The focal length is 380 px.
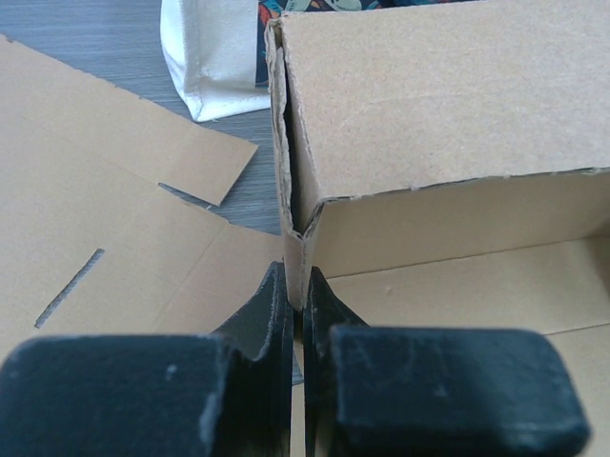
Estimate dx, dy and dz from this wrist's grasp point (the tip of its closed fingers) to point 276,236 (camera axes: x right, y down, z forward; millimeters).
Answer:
(-17, -14, 112)

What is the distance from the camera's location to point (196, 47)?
0.842 ft

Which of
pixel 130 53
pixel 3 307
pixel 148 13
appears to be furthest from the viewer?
pixel 148 13

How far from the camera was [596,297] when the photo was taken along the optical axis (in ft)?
0.798

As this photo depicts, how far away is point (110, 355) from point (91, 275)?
0.244m

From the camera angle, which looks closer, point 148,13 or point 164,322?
point 164,322

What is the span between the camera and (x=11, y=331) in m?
0.224

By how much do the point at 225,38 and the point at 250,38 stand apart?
17mm

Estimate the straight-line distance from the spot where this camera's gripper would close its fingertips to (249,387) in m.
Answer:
0.101

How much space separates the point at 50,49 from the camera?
0.338m

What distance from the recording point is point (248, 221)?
267 millimetres

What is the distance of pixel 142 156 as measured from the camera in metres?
0.287

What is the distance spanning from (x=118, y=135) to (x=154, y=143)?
31mm

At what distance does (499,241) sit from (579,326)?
0.073 meters

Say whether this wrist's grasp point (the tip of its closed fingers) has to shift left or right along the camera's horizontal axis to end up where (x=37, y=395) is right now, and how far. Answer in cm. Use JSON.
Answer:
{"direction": "left", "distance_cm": 1.9}

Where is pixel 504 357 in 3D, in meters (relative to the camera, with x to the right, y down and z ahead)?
(0.018, 0.011, 0.033)

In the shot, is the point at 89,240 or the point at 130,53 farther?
the point at 130,53

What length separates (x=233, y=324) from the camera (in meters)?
0.088

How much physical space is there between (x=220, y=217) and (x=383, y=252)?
4.62 inches

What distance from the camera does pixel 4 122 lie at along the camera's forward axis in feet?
0.970

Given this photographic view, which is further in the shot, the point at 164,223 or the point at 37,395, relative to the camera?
the point at 164,223

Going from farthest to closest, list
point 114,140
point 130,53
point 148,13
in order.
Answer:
1. point 148,13
2. point 130,53
3. point 114,140

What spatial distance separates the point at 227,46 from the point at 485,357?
282mm

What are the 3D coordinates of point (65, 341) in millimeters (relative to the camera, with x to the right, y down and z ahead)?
(-22, 10, 34)

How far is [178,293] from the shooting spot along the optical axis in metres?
0.239

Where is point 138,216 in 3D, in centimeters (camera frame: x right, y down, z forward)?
(-11.8, -1.0, 26.4)

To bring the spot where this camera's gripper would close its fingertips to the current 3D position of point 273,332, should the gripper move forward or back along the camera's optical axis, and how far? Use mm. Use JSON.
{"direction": "back", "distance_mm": 67}
